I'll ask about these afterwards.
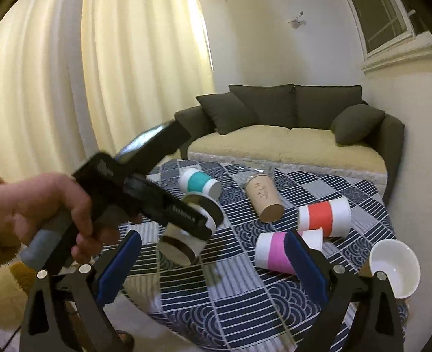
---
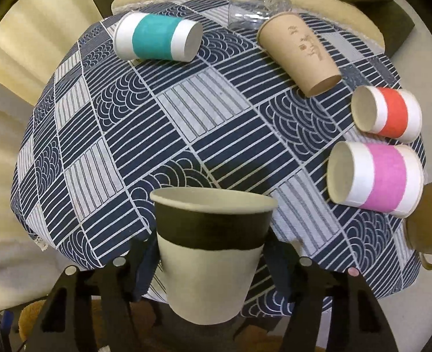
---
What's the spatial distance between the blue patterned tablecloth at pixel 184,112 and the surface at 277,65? 13.2 cm.
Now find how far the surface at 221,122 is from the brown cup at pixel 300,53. 11.0 cm.
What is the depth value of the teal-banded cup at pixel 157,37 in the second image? 14.0 cm.
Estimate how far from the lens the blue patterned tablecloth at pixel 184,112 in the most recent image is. 17.2 cm.
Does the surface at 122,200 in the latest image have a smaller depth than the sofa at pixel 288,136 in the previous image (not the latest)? Yes.
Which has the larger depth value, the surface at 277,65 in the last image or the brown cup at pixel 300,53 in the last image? The surface at 277,65 in the last image.
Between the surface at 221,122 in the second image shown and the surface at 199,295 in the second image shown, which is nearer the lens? The surface at 199,295 in the second image shown.
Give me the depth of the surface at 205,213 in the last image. 6.9 cm.
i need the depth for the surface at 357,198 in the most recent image 10.6 cm.
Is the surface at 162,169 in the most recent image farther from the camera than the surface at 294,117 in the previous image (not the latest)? No.
